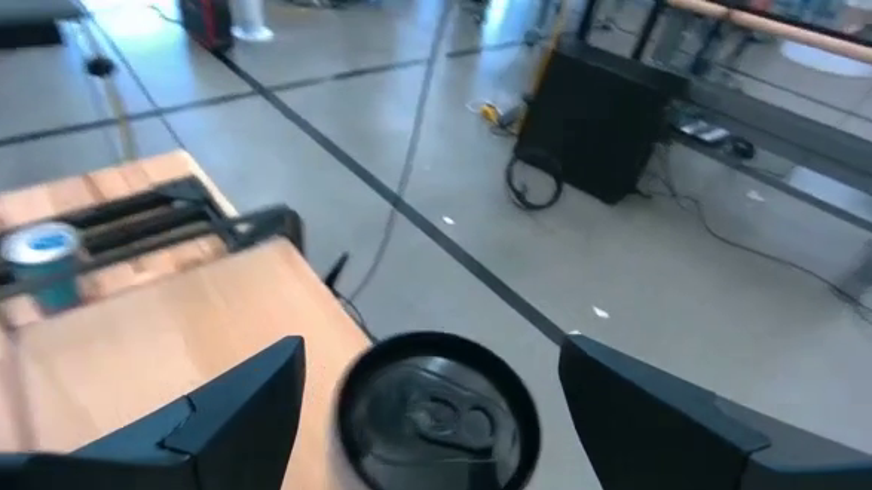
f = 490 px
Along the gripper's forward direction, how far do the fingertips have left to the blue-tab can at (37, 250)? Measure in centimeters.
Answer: About 27.3 cm along the axis.
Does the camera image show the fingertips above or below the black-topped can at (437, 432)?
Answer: In the camera image, the fingertips are above the black-topped can at (437, 432).
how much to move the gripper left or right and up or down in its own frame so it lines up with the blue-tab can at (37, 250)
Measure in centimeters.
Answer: In the gripper frame, pointing the fingers straight at the blue-tab can at (37, 250) calls for a shift of 29.7 cm left and 6.5 cm down.
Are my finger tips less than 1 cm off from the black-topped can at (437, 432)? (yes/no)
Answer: No.
